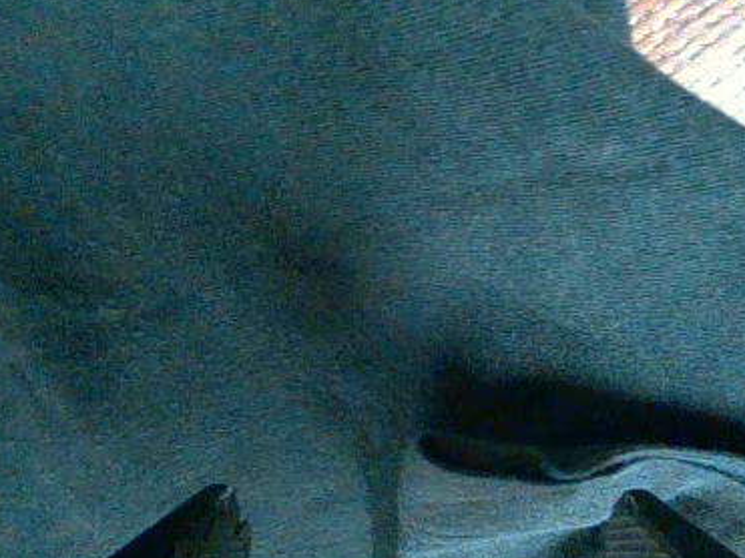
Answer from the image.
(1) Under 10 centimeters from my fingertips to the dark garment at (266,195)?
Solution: yes
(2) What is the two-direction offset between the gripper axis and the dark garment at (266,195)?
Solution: left 2.6 centimeters, up 4.0 centimeters
